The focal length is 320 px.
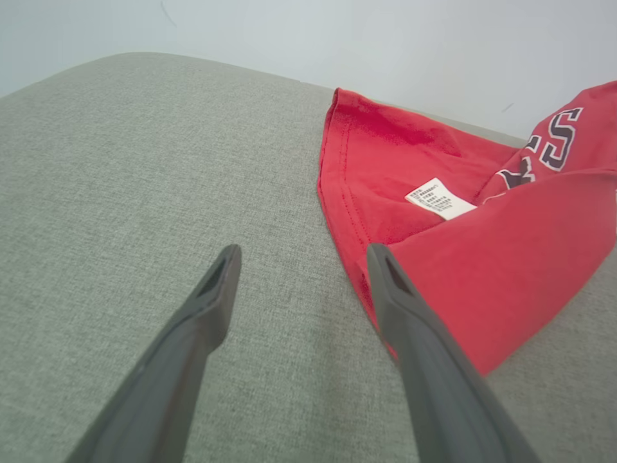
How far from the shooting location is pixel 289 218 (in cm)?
19.2

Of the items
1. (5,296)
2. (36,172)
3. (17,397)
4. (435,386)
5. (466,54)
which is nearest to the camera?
(435,386)

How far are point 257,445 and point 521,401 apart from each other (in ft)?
0.402

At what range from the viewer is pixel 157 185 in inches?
7.74

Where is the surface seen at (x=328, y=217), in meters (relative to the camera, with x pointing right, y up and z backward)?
(0.012, 0.009, -0.193)

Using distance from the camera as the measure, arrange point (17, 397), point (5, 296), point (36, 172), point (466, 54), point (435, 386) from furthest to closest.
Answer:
point (466, 54)
point (36, 172)
point (5, 296)
point (17, 397)
point (435, 386)

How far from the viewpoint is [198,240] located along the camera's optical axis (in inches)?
6.78

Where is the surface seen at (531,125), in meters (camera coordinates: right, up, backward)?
(0.389, 0.184, -0.543)

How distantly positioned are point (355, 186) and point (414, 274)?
80mm

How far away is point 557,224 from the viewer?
17.4 cm

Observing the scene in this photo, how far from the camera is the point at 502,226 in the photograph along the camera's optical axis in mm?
164

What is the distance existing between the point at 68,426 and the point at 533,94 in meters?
0.688

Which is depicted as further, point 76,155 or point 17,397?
point 76,155

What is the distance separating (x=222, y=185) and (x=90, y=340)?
4.55 inches

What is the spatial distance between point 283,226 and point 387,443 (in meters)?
0.121

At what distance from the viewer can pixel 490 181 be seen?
0.238m

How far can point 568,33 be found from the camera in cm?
46.0

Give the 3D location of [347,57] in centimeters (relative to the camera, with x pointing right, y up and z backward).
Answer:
(6.4, 28.7, -52.0)

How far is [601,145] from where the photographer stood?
239 mm

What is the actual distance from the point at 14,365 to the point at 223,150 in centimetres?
17.3

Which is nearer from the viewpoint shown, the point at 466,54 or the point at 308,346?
the point at 308,346

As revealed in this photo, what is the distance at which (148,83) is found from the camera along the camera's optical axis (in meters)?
0.309

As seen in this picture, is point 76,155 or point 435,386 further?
point 76,155
